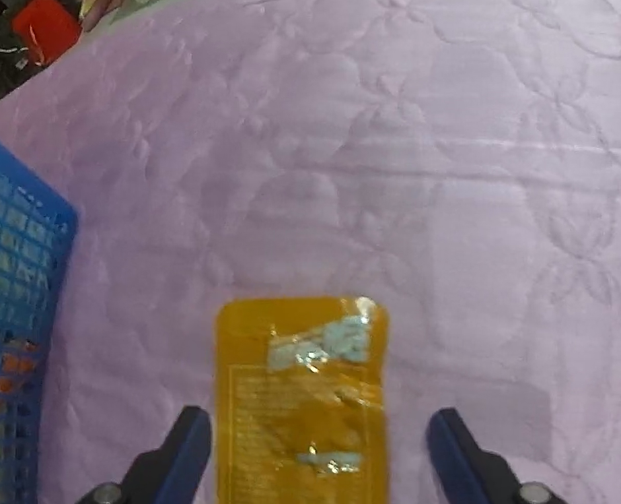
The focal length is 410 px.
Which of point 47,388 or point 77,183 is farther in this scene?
point 77,183

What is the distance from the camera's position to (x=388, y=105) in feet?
0.573

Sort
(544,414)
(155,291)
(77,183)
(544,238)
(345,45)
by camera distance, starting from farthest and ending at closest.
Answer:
(77,183) > (345,45) > (155,291) > (544,238) > (544,414)

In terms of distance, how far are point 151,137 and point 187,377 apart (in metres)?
0.144

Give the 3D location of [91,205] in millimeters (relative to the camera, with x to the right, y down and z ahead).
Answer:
(-131, -32, 218)

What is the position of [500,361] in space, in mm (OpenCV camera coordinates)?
(63, 35, 121)

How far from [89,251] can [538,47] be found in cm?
26.3

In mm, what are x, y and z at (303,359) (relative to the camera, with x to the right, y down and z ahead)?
(-2, 36, 134)

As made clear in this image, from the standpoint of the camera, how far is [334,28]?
0.208m

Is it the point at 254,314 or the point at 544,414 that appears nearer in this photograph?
the point at 544,414

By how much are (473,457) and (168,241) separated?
0.158 m

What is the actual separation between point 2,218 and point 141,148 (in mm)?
93

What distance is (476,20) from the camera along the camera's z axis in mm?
182

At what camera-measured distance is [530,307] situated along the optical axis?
124 millimetres

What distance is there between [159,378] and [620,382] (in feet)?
0.592

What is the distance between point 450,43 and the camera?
0.180 meters

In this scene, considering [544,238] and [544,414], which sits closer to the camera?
[544,414]

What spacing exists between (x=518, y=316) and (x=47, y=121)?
0.375m

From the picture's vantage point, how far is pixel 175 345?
16.2cm

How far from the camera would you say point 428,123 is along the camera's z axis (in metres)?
0.165

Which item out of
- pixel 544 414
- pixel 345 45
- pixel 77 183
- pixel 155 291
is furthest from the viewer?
pixel 77 183

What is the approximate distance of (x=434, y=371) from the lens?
12.7 cm

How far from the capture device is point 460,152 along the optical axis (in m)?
0.155
